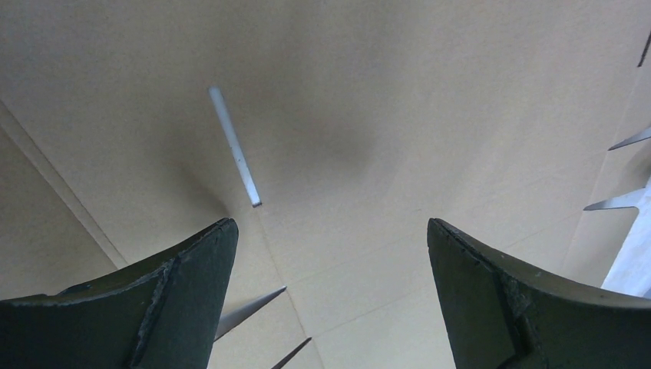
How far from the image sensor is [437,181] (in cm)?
20.4

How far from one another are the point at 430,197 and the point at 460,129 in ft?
0.15

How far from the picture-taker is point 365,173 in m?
0.18

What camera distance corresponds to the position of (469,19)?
0.521ft

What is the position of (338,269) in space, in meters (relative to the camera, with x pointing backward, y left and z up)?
(-0.206, -0.005, -0.053)

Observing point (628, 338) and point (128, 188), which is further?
point (128, 188)

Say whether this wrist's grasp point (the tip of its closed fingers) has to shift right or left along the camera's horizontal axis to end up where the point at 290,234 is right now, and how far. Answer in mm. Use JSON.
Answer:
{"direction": "left", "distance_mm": 21}

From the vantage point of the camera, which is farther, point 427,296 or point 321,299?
point 427,296

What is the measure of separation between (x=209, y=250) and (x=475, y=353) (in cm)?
9.1

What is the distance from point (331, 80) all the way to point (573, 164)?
0.751 ft

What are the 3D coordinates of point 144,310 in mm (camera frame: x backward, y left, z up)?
(-76, 43, -29)

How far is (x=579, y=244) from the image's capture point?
0.35m

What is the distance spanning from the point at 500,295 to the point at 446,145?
12.3 centimetres

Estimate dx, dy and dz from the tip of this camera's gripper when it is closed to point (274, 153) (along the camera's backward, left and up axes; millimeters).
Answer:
(-1, 26, 33)

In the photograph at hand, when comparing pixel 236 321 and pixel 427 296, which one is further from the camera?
pixel 427 296

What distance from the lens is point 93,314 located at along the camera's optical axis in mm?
60

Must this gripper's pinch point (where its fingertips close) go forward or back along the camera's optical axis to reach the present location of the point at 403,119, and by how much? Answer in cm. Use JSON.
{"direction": "forward", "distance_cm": 2.2}

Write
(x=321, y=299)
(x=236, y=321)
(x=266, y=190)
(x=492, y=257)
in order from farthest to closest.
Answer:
1. (x=321, y=299)
2. (x=236, y=321)
3. (x=266, y=190)
4. (x=492, y=257)

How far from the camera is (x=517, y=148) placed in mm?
222

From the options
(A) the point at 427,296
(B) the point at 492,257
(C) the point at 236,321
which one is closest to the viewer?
(B) the point at 492,257

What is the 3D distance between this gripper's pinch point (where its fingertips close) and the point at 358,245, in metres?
0.06

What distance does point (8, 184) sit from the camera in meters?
0.11

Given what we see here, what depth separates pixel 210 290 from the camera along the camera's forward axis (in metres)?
0.12

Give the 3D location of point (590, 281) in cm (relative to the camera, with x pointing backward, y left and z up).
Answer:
(-41.7, -33.0, -12.3)

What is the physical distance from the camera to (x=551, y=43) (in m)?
0.19

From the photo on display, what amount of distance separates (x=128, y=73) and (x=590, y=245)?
1.459ft
